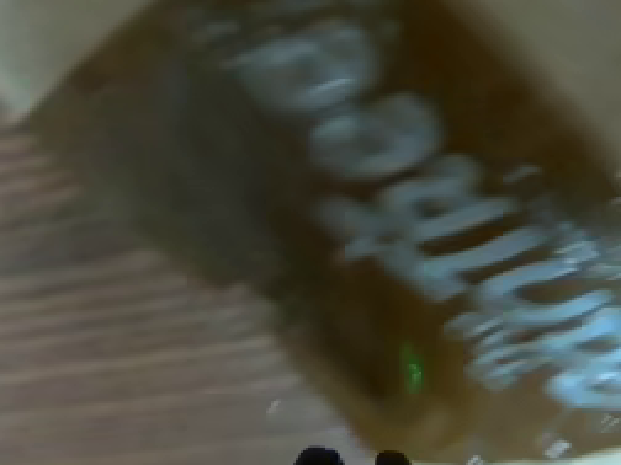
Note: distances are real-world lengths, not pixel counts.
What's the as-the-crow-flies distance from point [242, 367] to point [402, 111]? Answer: Approximately 5.4 centimetres
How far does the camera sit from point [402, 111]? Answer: Approximately 9.7 centimetres
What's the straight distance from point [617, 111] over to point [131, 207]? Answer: Approximately 6.5 centimetres
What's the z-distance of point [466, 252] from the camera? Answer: Approximately 10.6 centimetres
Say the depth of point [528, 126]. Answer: Approximately 9.5 centimetres
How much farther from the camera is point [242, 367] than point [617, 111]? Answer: Approximately 3.7 centimetres
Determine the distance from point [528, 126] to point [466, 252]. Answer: Approximately 2.0 centimetres
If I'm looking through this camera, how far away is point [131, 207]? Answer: Approximately 11.2 centimetres
